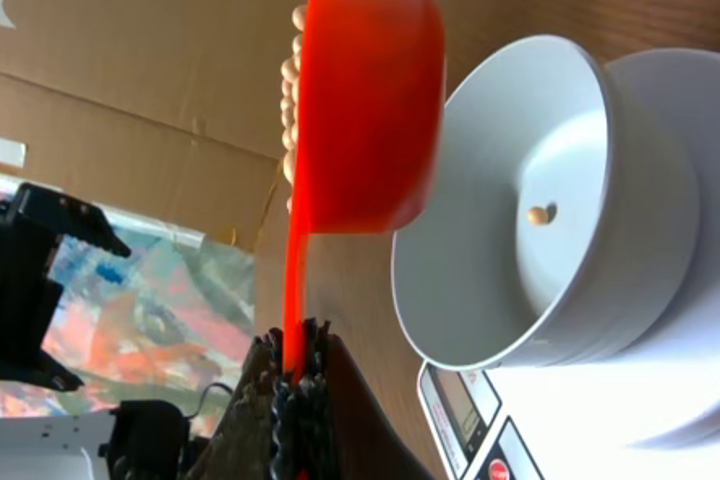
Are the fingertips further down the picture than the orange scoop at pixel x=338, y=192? Yes.
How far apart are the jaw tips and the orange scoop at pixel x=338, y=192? Something like 0.036 m.
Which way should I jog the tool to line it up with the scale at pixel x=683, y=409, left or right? Hmm, right.
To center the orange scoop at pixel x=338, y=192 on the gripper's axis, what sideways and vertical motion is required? You'd move 0.010 m to the right and 0.030 m up.
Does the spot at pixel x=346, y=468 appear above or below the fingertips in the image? In the image, the spot at pixel x=346, y=468 is below the fingertips.
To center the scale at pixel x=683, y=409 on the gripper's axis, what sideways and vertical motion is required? The alignment correction needed for the scale at pixel x=683, y=409 in the gripper frame is 0.111 m to the right and 0.045 m down.
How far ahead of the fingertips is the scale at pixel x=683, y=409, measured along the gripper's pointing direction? Looks like 0.035 m.
